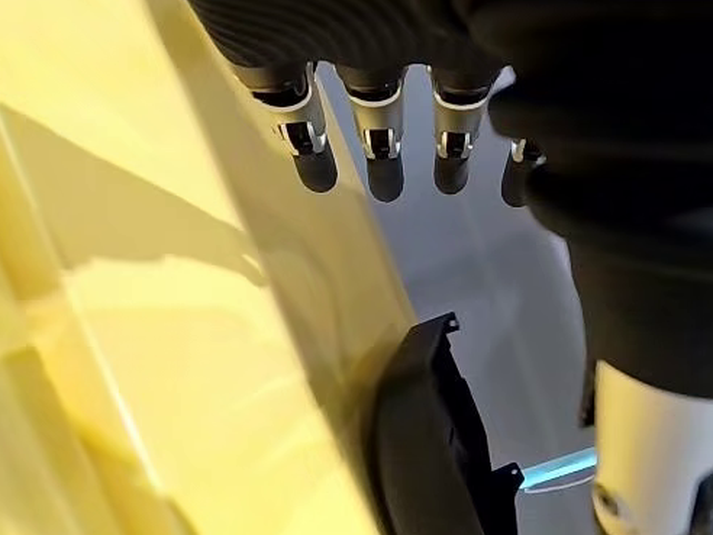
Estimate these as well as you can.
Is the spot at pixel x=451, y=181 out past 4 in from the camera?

yes

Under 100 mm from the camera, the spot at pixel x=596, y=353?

yes

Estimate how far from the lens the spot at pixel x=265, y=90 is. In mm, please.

around 127 mm

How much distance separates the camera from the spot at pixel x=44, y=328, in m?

around 0.112 m

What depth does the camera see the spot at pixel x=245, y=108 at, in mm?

around 344 mm

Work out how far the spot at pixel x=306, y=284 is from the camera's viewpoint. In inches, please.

around 11.5 in

